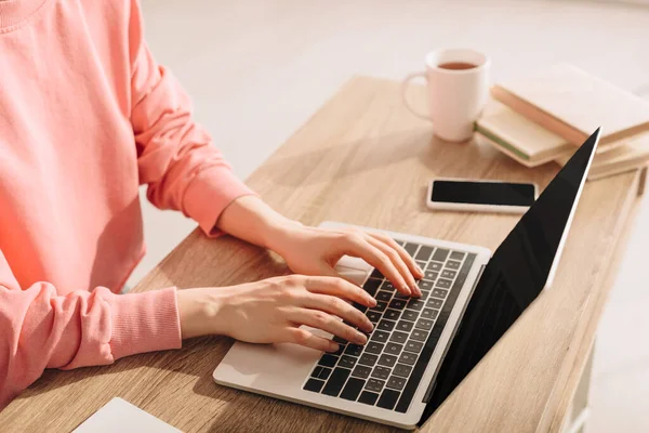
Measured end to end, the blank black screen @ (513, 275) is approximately 0.3 m.
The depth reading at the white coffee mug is 1.5 m.
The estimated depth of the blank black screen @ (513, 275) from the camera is 1.1 m.
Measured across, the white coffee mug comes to 0.1 m.
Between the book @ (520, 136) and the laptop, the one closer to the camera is the laptop.
